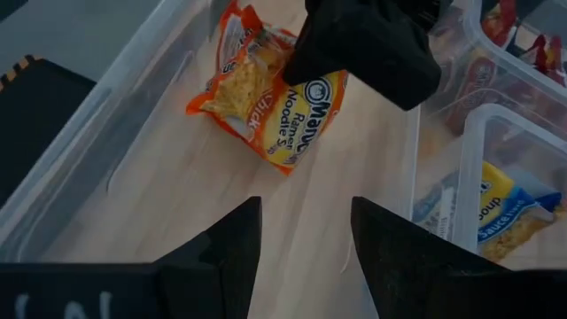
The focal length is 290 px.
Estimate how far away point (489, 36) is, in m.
0.329
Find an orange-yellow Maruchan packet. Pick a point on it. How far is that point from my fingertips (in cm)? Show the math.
Where the fingertips would meet: at (312, 212), depth ~ 11.0 cm
Orange-yellow Maruchan packet: at (276, 114), depth ~ 22.2 cm
Ahead = object depth - fingertip depth = 22.2 - 11.0 = 11.2 cm
Right of the fingertips ~ -1.7 cm
Down from the fingertips ~ -5.6 cm
Distance = sqrt(ahead**2 + right**2 + down**2) = sqrt(11.2**2 + (-1.7)**2 + (-5.6)**2) = 12.6 cm
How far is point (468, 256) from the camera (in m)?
0.062
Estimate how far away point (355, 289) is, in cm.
28.6
